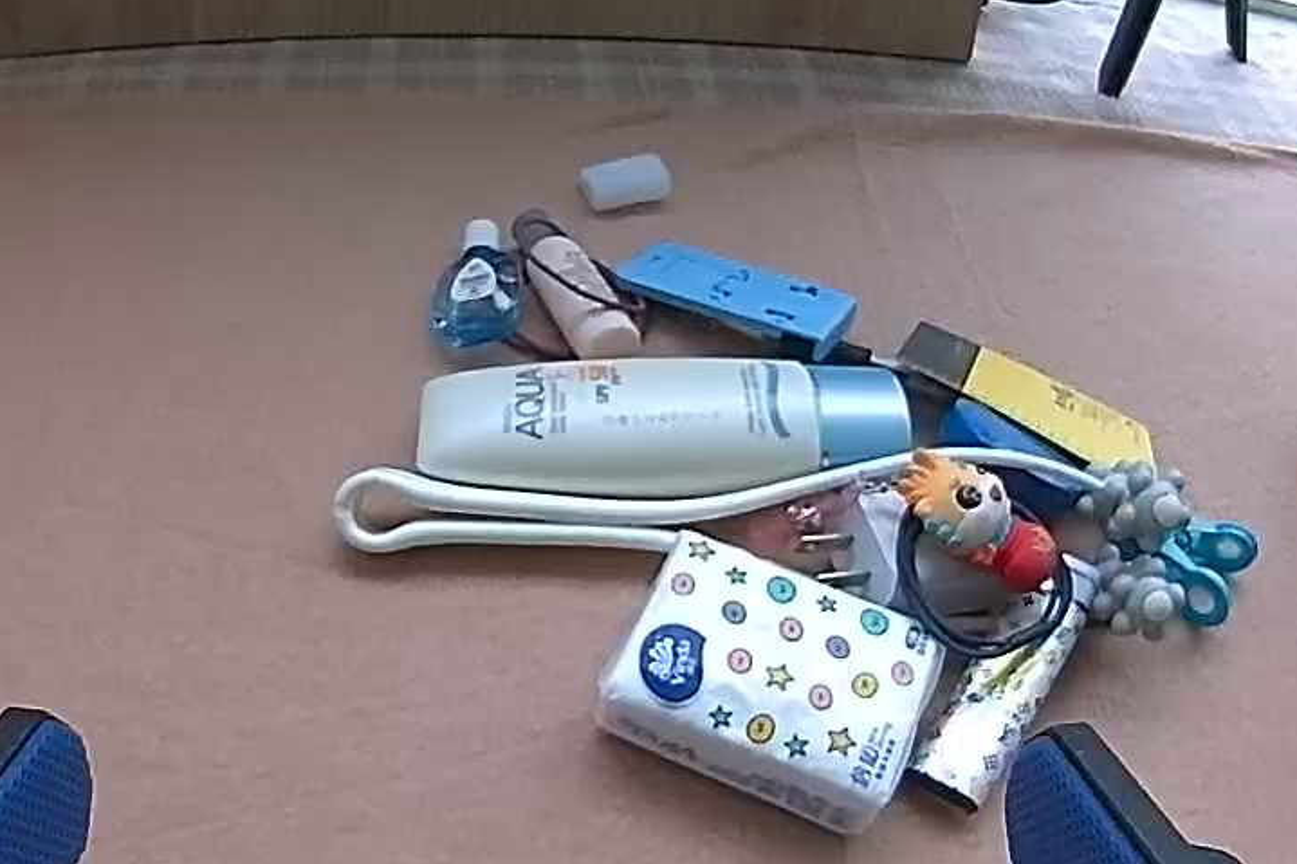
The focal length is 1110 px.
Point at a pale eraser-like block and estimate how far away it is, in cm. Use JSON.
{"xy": [623, 184], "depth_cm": 40.5}
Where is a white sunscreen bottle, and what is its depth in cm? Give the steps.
Location: (655, 422)
Edge pixels: (417, 429), (915, 429)
Size in pixels = 915 - 417 = 498 px
Real size ≈ 14.3 cm
Distance from the camera = focal length * real size / size in pixels = 1110 * 14.3 / 498 = 31.9 cm
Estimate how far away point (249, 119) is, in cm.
44.6
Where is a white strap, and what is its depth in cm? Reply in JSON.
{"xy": [493, 518], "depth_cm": 30.4}
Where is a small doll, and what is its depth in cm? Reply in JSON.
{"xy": [980, 518], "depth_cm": 27.0}
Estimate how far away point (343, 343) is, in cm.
36.1
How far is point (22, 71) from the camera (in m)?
0.47
